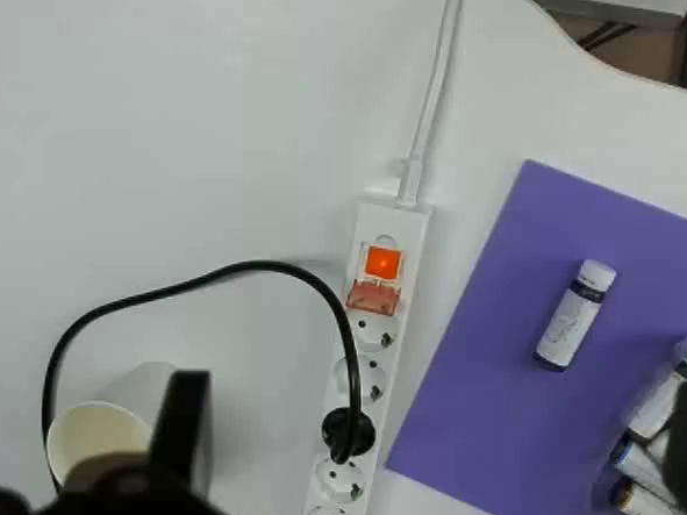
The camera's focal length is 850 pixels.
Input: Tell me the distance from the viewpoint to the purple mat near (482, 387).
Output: Close to 63.1 centimeters.
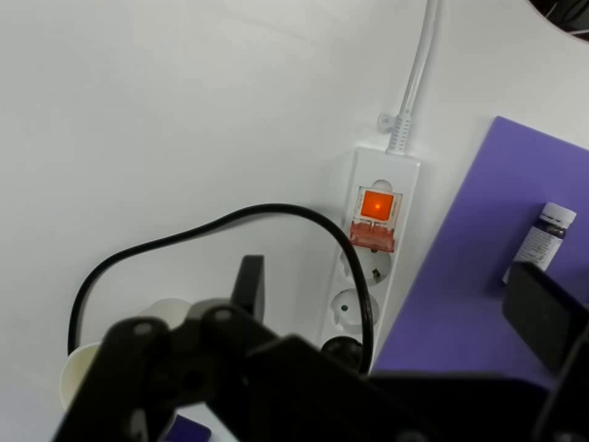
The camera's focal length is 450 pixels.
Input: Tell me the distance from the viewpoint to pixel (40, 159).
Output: Close to 40.9 centimeters.
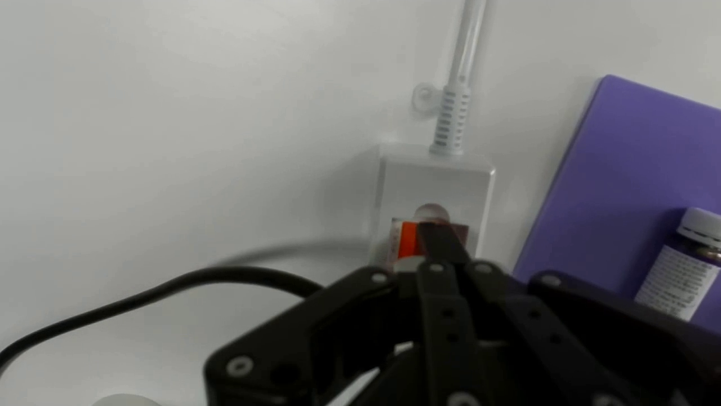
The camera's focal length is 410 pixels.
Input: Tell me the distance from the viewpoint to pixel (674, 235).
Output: Close to 20.8 centimeters.
